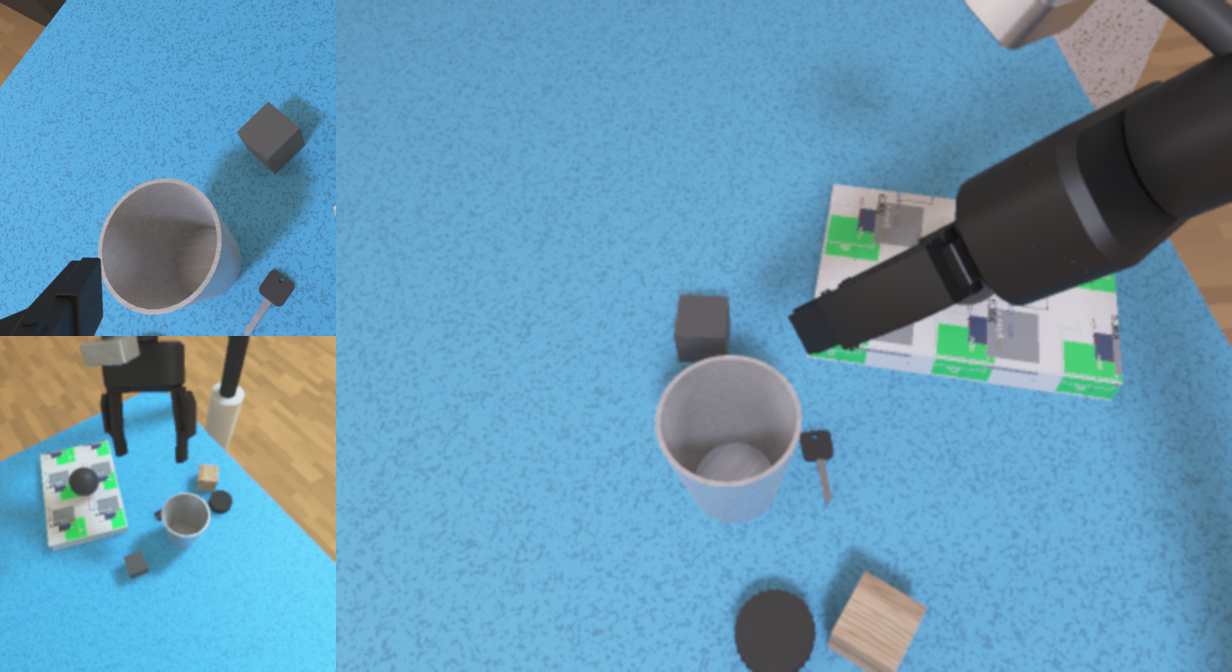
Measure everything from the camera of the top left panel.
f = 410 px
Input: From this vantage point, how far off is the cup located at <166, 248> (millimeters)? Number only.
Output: 350
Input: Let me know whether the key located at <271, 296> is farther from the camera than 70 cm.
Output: no
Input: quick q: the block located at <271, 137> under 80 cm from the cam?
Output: yes
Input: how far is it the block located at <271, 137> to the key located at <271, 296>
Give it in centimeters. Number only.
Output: 12.8
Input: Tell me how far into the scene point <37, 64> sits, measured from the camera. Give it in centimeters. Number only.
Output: 52.7
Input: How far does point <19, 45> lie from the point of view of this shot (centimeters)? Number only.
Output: 169.1
